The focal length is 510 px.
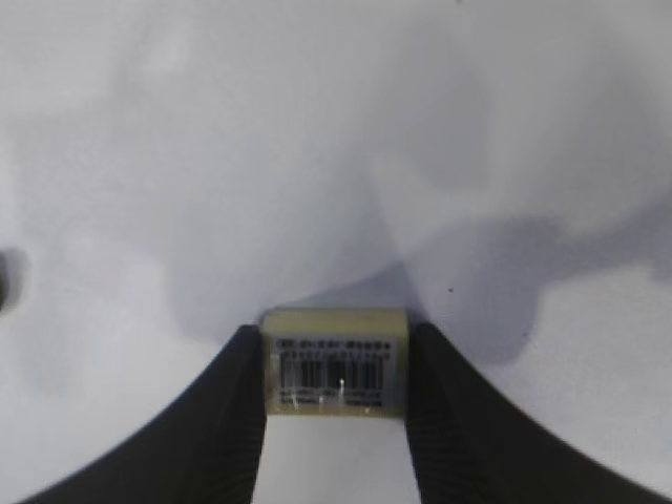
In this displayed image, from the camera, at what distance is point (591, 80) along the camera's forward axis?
99 mm

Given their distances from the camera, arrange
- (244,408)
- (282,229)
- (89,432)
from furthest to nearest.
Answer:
1. (89,432)
2. (282,229)
3. (244,408)

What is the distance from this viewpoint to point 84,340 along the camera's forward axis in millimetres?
128

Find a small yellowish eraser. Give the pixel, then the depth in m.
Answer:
[333, 358], 0.109 m

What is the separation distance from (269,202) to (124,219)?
34 millimetres

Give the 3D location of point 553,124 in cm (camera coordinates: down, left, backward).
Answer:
(-2.1, -4.2, -10.2)

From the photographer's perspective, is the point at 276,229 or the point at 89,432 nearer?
the point at 276,229

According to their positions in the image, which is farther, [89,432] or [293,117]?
[89,432]

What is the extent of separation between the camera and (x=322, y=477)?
5.21 inches

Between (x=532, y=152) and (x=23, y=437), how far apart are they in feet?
0.481

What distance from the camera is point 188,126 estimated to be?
109 mm

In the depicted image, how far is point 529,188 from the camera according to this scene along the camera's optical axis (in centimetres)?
10.6

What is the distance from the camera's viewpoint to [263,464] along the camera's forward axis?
13.3 cm

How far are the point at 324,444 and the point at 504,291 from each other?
0.193ft

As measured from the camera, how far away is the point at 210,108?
0.354ft

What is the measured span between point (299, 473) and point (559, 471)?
0.274ft

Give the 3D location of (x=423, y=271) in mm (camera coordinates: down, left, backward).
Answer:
(9, -19, -113)

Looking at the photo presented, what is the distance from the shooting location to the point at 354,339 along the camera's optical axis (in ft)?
0.354
